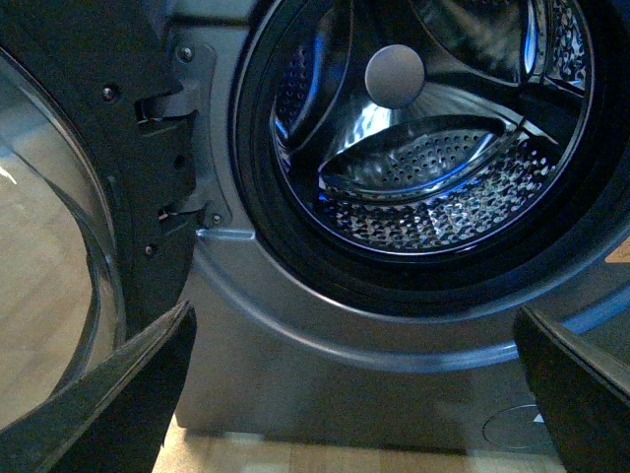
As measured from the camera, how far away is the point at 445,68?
696mm

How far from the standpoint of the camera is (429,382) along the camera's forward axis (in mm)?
487

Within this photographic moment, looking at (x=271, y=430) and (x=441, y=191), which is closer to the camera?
(x=271, y=430)

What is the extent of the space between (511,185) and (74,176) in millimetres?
688

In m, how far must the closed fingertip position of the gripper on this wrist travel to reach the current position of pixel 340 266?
0.337

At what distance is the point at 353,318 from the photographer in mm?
442

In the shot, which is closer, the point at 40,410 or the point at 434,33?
the point at 40,410

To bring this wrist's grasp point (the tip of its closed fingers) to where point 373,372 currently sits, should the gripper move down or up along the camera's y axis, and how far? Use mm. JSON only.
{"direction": "down", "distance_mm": 142}

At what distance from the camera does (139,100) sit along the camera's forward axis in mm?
266

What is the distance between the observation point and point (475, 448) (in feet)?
1.860

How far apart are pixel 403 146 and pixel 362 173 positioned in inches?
3.78

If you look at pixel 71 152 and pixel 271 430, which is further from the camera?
pixel 271 430

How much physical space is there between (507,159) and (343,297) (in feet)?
1.641

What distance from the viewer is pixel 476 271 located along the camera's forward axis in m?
0.449

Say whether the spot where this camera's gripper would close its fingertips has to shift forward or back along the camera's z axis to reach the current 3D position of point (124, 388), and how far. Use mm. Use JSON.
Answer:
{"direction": "back", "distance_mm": 33}

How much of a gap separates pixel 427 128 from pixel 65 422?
30.97 inches

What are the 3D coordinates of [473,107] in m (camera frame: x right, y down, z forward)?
(0.300, -0.253, 0.736)

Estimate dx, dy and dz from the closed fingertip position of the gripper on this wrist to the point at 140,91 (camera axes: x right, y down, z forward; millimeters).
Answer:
(-128, -121, 163)

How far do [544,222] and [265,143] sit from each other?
309 mm

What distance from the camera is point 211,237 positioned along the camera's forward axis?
0.391 meters

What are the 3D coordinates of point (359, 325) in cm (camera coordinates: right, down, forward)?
(5.1, 9.5, 44.8)

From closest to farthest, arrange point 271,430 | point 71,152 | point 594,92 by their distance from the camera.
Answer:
point 71,152, point 594,92, point 271,430

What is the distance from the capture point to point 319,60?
2.249ft

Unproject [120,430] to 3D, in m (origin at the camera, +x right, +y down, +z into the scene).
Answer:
(-0.034, 0.033, 0.069)

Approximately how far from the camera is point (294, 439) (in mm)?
603

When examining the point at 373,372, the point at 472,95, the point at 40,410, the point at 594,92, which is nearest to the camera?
the point at 40,410

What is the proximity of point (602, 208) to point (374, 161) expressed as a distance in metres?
0.466
